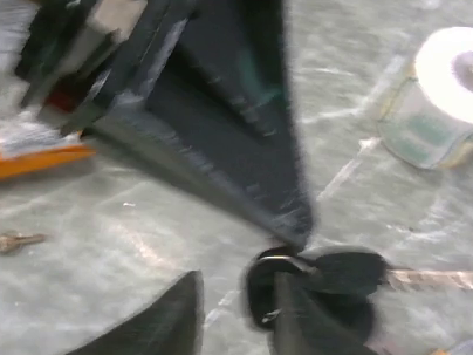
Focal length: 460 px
Input: If the left half of the photo were blacked out, could you still see the key at x=7, y=243?
Output: no
Input: If the camera rolled a half turn around its lens axis, which side of the image would the key at x=7, y=243 be on, right or left?
Output: right
